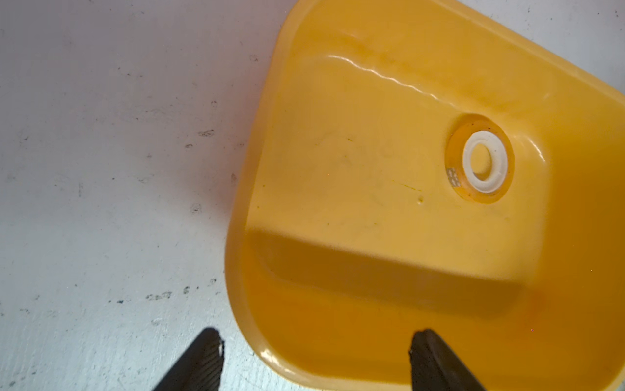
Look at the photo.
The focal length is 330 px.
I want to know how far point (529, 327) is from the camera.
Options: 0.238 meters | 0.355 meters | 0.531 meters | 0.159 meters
0.238 meters
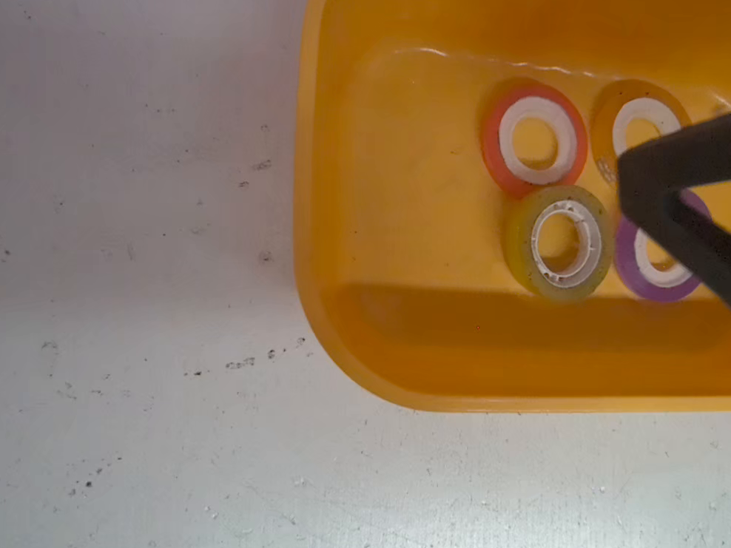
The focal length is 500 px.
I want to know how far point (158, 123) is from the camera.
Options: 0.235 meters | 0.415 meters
0.235 meters
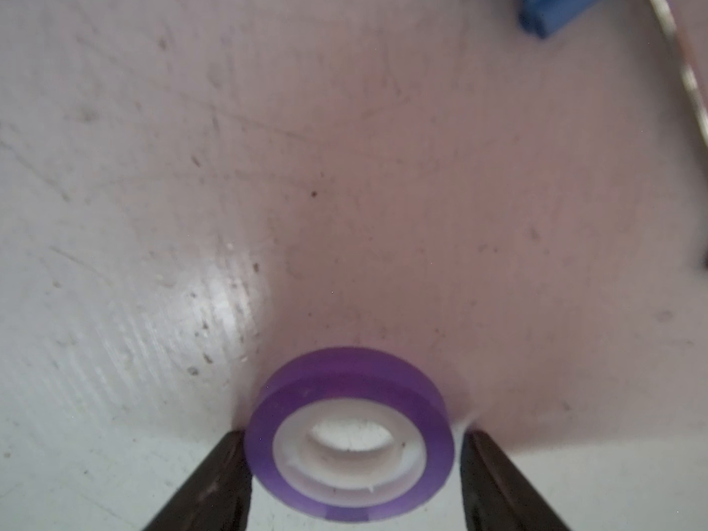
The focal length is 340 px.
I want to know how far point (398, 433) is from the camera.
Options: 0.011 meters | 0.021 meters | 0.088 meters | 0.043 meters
0.088 meters
